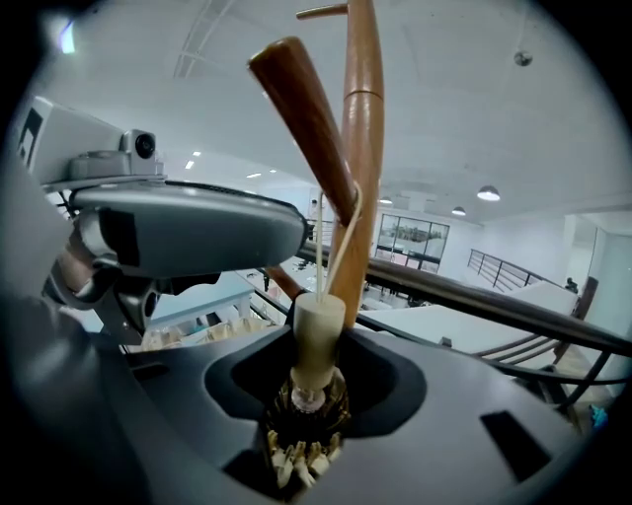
1. is the peg near (306, 118) nearer to camera compared to the spot at (430, 188)
Return a boolean.
True
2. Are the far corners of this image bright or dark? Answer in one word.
Dark
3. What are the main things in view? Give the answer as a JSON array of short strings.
["wooden post with pegs", "pale cylinder hanging from a cord loop", "grey robot arm part", "small camera", "dark railing", "ceiling lights", "window"]
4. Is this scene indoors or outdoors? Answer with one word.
Indoors
